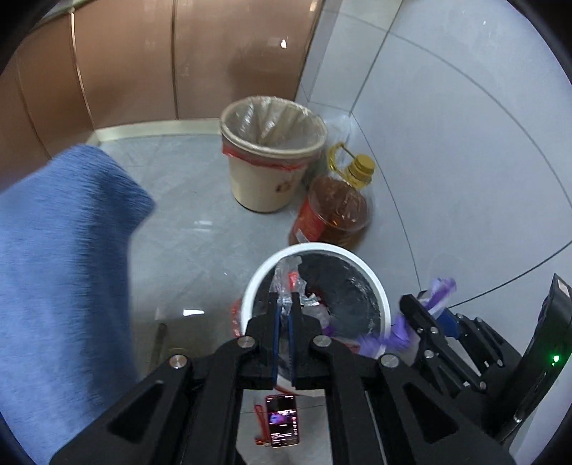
Operator: depth from camera for the upright oil jug at (336, 215)
Use a full sentence.
Robot: The camera is separated from the upright oil jug at (336, 215) by 18.1 inches.
Operator: How far away from the viewer does the spot at pixel (304, 225) sit? Use a full sentence.
Robot: The camera depth at the spot at pixel (304, 225) is 20.7 inches.
Operator: depth check: the white trash bin at (257, 283) vs the beige bin at (265, 179), which is farther
Use a full sentence.
Robot: Seen from the camera, of the white trash bin at (257, 283) and the beige bin at (265, 179) the further one is the beige bin.
Operator: Depth of the phone at (282, 420) from the viewer? Use a full sentence.
Robot: The distance from the camera to the phone at (282, 420) is 16.3 inches.
Operator: depth from camera for the spot at pixel (175, 220)
Use a full sentence.
Robot: The spot at pixel (175, 220) appears at a camera distance of 24.6 inches.
